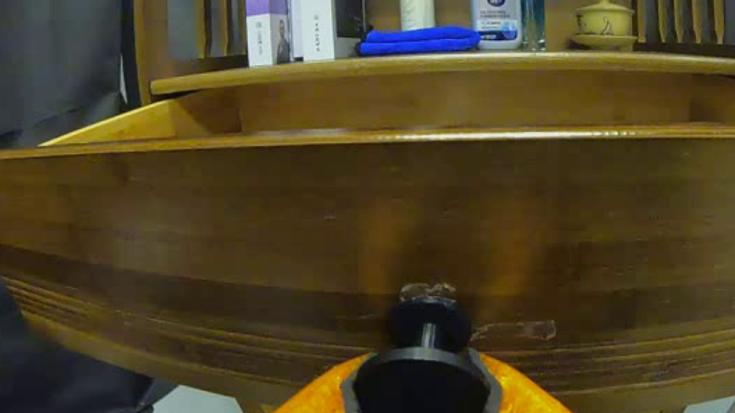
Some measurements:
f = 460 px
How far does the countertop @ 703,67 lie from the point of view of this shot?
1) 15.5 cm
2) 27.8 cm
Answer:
2)
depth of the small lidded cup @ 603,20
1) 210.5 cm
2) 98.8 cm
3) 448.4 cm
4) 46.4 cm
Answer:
4)
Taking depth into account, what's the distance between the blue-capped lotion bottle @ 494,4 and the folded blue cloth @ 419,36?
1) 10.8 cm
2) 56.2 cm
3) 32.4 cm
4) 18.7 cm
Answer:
1)
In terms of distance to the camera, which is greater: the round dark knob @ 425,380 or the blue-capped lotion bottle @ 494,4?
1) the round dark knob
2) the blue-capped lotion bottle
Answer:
2)
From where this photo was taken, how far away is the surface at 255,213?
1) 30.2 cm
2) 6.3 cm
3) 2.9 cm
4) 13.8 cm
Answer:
4)
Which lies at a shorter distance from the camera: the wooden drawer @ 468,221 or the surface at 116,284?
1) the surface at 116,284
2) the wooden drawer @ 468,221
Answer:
2)
